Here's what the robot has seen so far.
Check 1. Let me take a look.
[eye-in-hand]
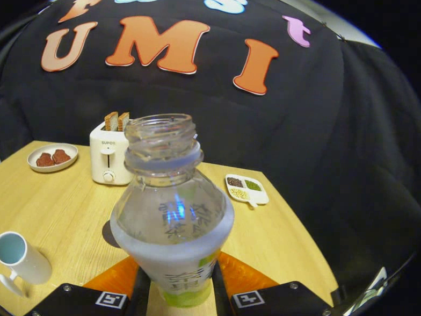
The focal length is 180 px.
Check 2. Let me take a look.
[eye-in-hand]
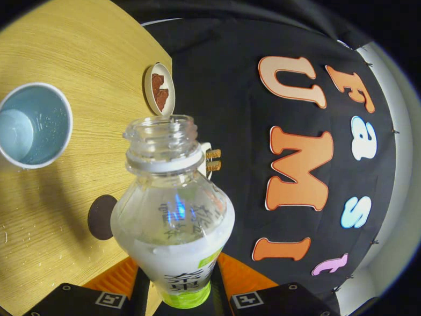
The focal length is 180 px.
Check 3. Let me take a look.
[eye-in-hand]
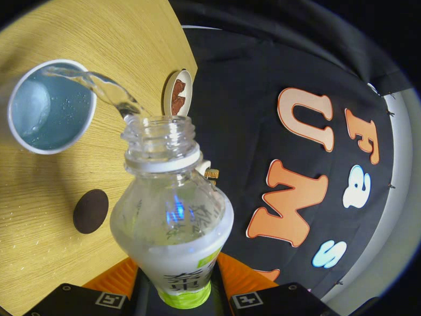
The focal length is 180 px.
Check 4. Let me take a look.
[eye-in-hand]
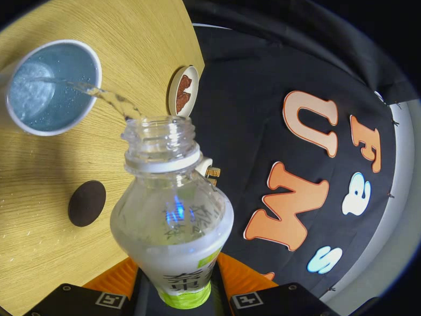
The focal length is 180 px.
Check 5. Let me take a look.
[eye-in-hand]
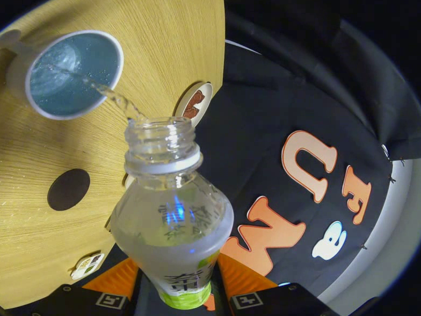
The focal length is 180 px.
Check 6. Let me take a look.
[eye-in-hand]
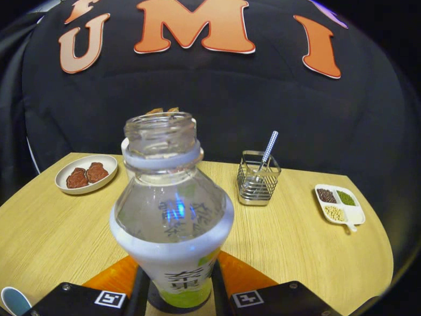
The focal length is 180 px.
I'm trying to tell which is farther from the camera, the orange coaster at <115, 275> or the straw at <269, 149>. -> the straw
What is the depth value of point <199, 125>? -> 517 mm
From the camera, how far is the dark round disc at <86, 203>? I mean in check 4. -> 262 mm
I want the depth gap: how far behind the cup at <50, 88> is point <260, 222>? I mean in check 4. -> 510 mm
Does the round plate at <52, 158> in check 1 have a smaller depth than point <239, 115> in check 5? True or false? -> true
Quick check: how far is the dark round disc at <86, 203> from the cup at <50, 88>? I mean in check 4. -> 250 mm
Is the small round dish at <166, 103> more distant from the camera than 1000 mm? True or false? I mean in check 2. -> false
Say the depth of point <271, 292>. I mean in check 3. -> 62 mm
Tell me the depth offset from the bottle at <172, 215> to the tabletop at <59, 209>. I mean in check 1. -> 202 mm
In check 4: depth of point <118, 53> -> 218 mm
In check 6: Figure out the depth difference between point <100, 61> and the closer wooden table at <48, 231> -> 240 mm
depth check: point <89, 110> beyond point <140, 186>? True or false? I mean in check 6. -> true
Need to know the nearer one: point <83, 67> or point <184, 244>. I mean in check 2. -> point <184, 244>
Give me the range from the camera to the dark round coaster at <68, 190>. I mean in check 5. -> 252 mm
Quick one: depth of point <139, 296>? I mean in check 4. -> 62 mm
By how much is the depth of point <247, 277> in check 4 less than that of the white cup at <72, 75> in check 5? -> 43 mm
